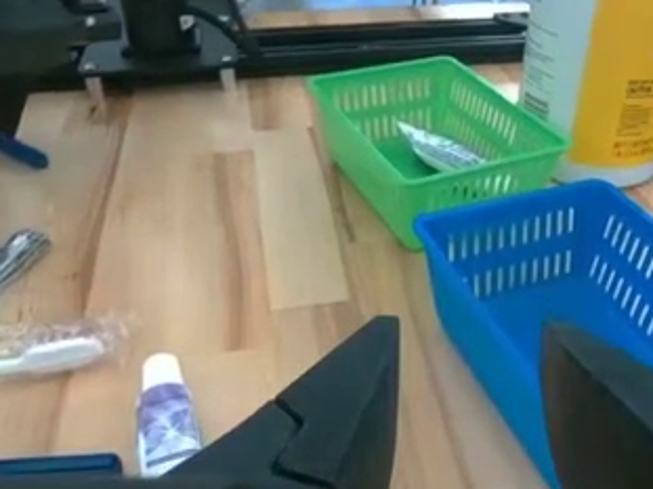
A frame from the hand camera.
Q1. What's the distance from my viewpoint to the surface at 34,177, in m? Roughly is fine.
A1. About 0.48 m

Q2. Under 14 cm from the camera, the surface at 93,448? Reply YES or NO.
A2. NO

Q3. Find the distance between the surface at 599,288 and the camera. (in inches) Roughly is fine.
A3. About 14 in

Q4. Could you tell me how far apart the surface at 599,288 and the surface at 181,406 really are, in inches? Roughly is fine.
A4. About 8 in

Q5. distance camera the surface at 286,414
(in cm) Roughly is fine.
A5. About 7 cm

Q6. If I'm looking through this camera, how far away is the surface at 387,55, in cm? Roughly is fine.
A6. About 61 cm

